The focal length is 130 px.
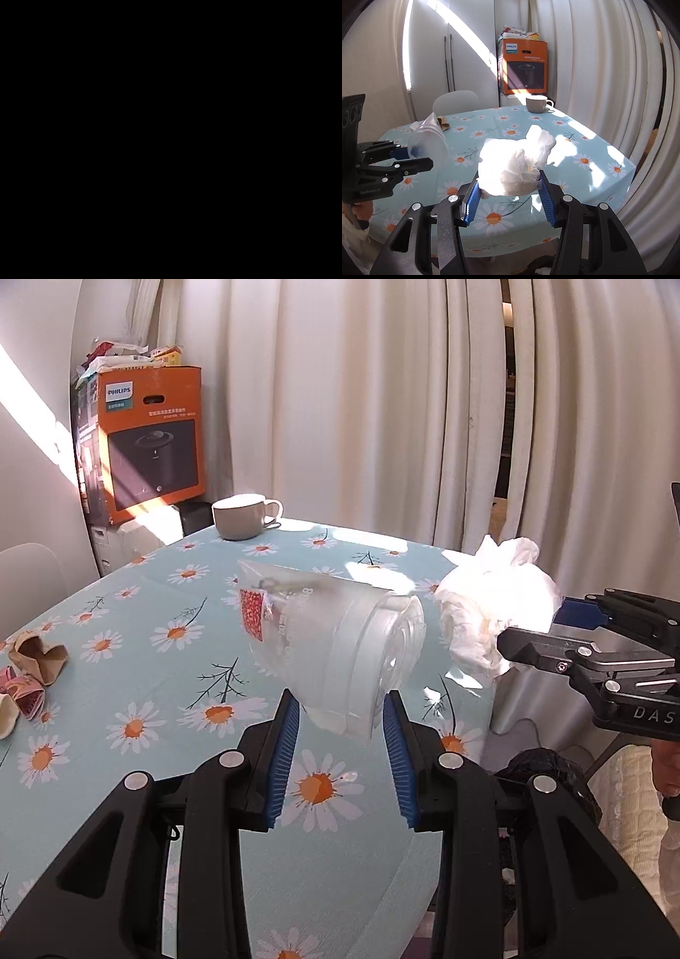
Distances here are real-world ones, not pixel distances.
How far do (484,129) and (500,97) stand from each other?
3.358ft

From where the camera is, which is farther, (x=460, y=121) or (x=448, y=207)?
(x=460, y=121)

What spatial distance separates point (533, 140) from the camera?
0.124m

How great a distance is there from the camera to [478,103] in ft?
3.284

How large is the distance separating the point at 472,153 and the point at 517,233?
0.737 ft

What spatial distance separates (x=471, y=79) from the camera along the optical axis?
120.7cm

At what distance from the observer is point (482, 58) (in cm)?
112.3

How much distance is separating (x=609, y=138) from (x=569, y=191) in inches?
27.66

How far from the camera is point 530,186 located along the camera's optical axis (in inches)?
3.79

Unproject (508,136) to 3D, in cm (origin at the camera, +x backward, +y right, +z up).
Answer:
(-39.9, 0.0, 1.6)

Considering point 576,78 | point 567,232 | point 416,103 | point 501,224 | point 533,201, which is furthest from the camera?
point 416,103

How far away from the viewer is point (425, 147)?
0.440 ft

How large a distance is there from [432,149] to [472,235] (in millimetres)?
135

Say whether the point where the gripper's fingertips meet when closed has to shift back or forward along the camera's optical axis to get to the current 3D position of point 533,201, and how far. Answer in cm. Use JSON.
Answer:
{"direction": "forward", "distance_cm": 7.3}

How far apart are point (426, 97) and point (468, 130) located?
3.651 feet

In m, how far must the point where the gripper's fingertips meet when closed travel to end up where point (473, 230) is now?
0.112

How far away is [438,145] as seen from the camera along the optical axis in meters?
0.138

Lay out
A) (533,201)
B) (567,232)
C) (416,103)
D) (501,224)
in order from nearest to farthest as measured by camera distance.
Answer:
1. (567,232)
2. (501,224)
3. (533,201)
4. (416,103)

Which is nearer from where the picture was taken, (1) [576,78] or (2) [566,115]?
(2) [566,115]

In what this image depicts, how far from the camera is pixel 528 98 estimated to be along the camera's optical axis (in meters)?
0.559

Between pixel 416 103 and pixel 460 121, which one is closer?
pixel 460 121

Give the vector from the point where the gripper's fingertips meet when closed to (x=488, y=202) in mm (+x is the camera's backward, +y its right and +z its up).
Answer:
(-72, -34, -67)

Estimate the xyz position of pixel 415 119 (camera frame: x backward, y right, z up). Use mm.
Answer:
(-1219, -1081, 260)

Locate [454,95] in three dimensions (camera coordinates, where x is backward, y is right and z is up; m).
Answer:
(-0.947, -0.436, 0.377)

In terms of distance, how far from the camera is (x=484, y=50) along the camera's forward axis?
3.574 ft

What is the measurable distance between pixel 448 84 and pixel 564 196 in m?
1.427

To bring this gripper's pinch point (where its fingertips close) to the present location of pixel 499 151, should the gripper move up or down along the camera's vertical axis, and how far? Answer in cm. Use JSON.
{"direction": "up", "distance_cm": 2.8}
